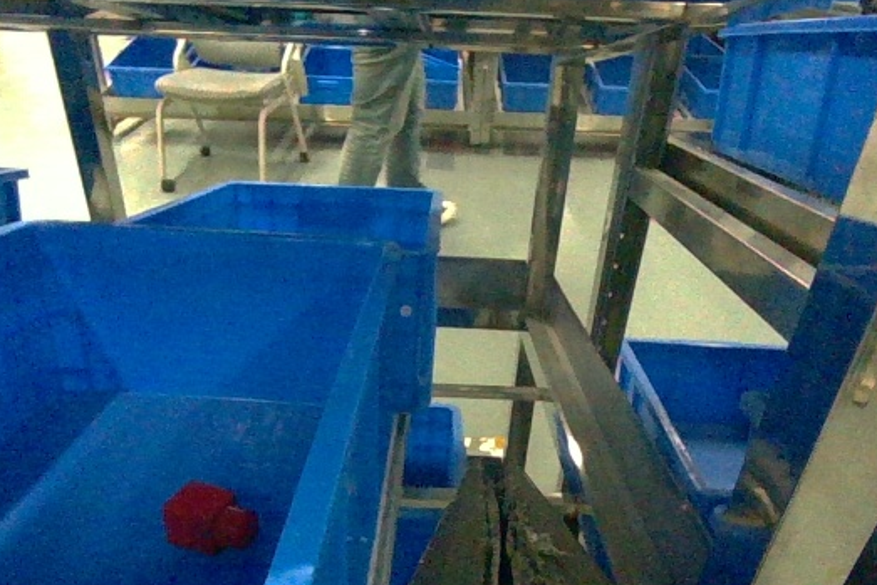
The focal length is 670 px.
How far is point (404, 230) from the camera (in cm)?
101.5
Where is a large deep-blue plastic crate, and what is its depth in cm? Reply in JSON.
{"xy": [77, 369], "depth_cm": 61.7}
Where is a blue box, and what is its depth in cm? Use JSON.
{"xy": [805, 81], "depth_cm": 74.0}
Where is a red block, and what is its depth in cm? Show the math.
Location: (205, 520)
Endpoints: (164, 507), (256, 532)
Size in the image = √((256 - 164)² + (532 - 507)²) = 95 px
Physical size ≈ 6.3 cm
Depth = focal length · physical size / size in the image = 670 · 6.3 / 95 = 44.4 cm
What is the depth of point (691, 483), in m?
0.837
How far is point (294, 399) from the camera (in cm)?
61.9
